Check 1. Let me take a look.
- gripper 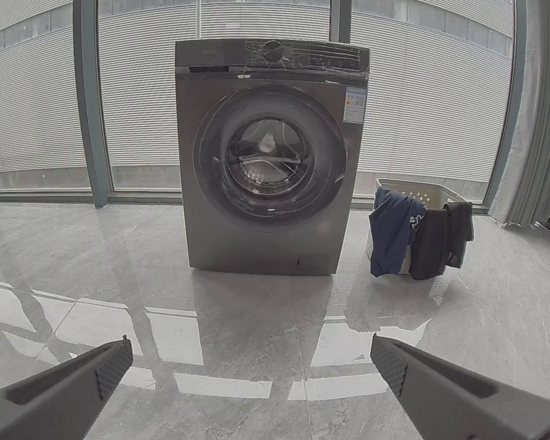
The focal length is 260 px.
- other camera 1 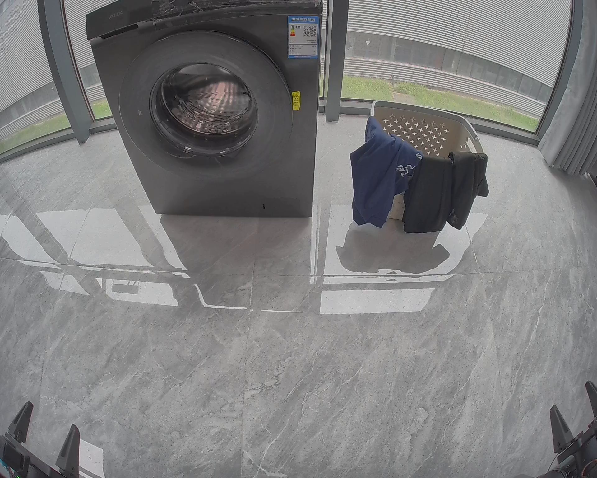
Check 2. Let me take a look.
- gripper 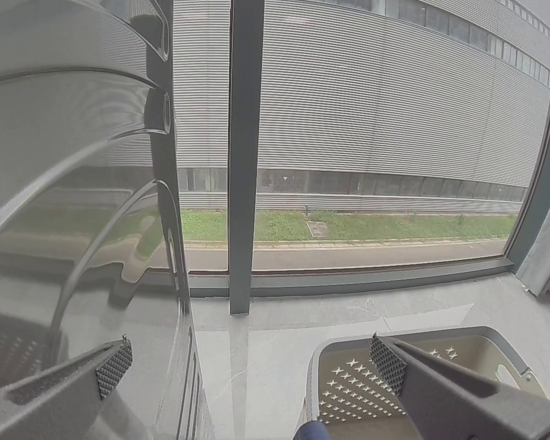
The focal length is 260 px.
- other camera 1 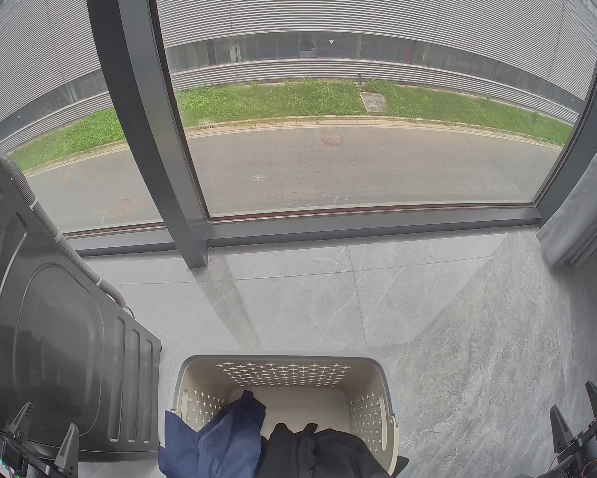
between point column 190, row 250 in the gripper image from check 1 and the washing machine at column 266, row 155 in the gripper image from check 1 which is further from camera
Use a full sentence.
Between point column 190, row 250 in the gripper image from check 1 and the washing machine at column 266, row 155 in the gripper image from check 1, the one lying at greater depth is point column 190, row 250 in the gripper image from check 1.
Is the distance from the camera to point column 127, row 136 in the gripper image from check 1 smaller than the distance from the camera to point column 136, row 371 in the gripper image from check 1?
No.
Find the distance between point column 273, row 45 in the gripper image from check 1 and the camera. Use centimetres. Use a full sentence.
From where the picture was taken, point column 273, row 45 in the gripper image from check 1 is about 64.3 centimeters away.
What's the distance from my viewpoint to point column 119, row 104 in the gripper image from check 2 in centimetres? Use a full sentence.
The z-distance from the camera to point column 119, row 104 in the gripper image from check 2 is 14.8 centimeters.
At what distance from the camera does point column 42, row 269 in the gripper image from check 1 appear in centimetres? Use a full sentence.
From the lens, point column 42, row 269 in the gripper image from check 1 is about 86.3 centimeters away.
